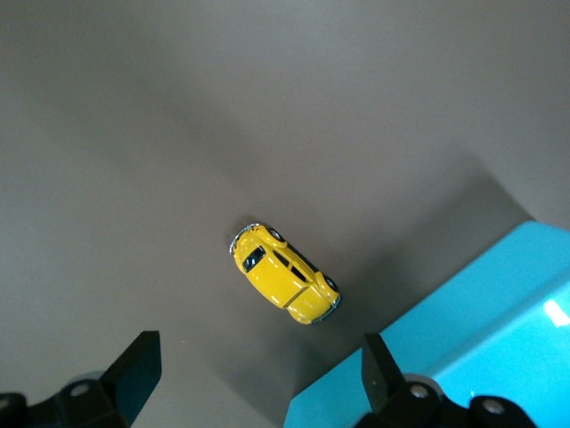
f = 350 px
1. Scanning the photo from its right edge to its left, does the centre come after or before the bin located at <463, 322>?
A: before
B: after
B
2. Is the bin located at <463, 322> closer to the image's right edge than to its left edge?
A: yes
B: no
A
